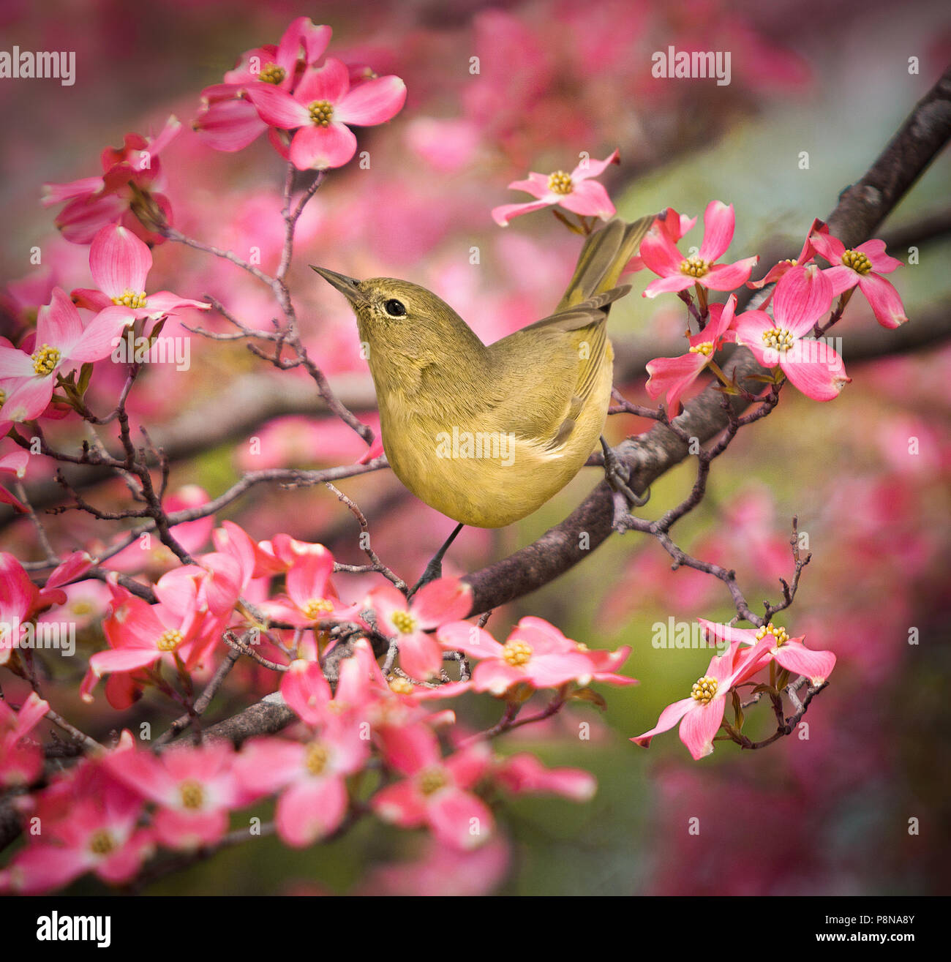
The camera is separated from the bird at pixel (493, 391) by 31cm.
